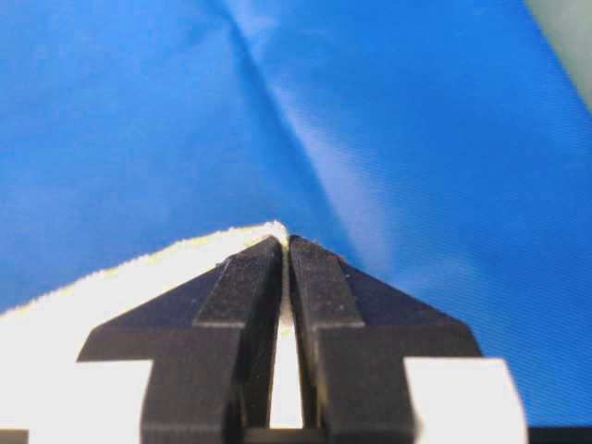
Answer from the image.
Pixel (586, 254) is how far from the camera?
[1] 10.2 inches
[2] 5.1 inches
[1] 10.2 inches
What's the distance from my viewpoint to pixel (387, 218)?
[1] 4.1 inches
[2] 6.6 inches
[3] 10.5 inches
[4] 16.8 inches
[3] 10.5 inches
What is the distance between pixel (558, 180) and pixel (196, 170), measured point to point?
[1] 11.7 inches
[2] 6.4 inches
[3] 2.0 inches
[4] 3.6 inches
[2] 6.4 inches
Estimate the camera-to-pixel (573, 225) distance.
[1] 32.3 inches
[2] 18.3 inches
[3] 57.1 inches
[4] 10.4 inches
[4] 10.4 inches
